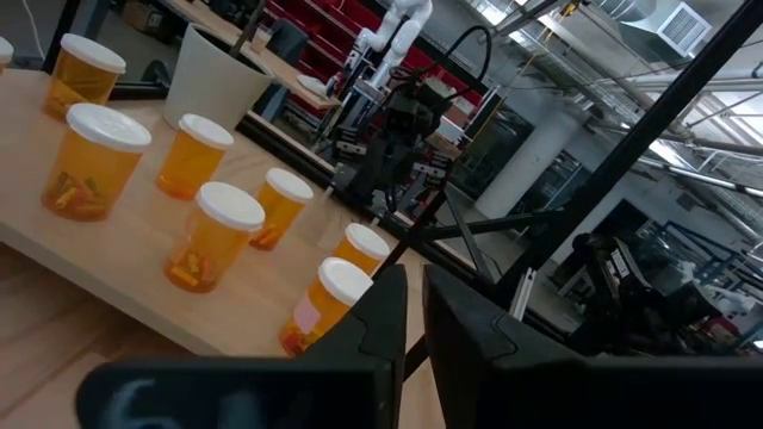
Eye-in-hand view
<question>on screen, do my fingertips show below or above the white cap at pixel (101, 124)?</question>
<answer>Below</answer>
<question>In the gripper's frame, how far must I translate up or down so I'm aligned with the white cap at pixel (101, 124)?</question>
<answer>0.029 metres up</answer>
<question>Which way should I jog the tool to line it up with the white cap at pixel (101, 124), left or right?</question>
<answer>left</answer>
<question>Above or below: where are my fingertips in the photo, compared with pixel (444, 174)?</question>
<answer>Below</answer>
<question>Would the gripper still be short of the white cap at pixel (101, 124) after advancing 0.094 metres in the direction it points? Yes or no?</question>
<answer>Yes</answer>
